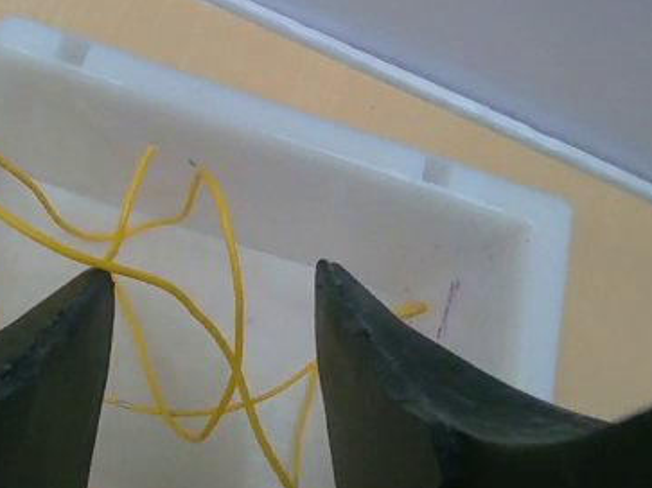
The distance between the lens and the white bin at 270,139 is 16.2cm.
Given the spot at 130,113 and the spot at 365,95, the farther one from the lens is the spot at 365,95.
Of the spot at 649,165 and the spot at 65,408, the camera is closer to the spot at 65,408.
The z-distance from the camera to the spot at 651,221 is 28.0cm.
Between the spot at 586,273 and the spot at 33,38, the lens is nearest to the spot at 33,38.
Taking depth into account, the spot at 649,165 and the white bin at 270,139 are 17.7cm apart.
